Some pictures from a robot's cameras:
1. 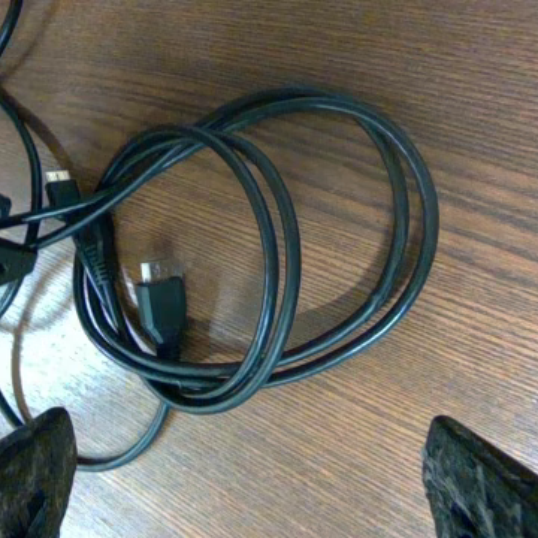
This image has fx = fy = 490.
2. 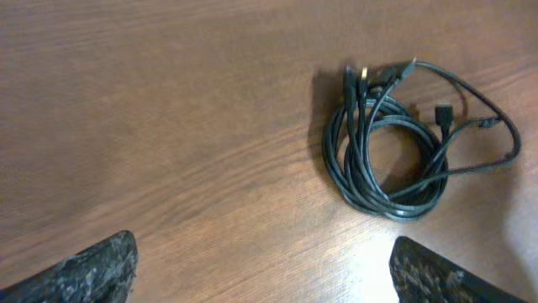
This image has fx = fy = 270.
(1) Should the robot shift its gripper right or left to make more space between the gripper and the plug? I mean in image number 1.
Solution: right
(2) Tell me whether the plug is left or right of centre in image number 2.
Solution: right
